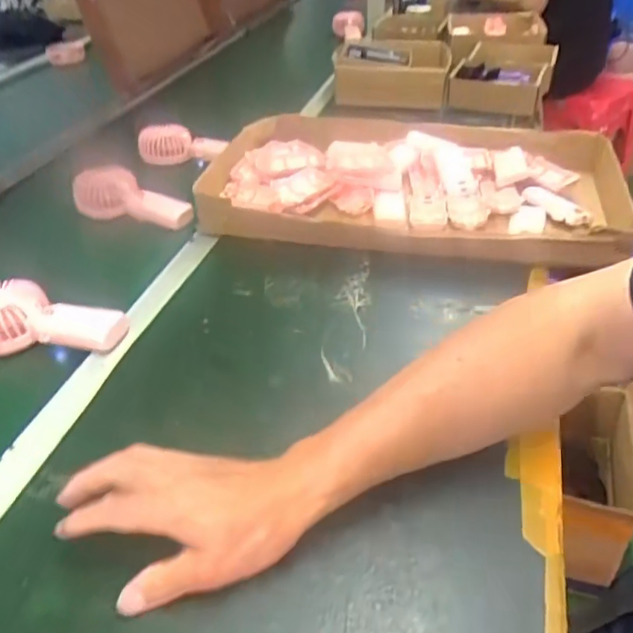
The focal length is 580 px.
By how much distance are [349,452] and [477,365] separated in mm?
107

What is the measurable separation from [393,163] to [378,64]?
1.257 feet

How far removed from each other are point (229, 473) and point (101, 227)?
22.20 inches

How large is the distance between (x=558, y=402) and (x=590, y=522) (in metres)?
0.655

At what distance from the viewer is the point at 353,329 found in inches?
22.89

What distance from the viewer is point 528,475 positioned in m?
0.434

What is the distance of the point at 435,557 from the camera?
391 millimetres

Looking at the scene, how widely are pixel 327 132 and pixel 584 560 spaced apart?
84.1 cm

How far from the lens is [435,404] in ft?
1.281

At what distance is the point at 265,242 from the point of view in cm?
71.0

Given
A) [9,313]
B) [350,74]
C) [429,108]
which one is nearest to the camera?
[9,313]

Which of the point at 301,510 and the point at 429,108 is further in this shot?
the point at 429,108

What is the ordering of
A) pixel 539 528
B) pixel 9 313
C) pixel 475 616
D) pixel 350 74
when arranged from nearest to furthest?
pixel 475 616
pixel 539 528
pixel 9 313
pixel 350 74

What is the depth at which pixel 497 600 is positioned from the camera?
36.7 cm

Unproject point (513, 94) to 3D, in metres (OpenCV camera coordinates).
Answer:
(0.372, -0.419, 1.095)

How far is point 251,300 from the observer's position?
626mm

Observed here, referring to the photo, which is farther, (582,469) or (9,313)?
(582,469)

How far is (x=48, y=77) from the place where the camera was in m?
1.565

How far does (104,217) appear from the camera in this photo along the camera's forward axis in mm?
821

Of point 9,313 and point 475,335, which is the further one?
point 9,313

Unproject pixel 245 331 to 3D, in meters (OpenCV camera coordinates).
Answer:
(-0.072, 0.015, 0.589)

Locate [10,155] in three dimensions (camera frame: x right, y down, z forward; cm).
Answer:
(-91.3, -48.0, 173.1)

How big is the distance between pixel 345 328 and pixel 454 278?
0.597ft
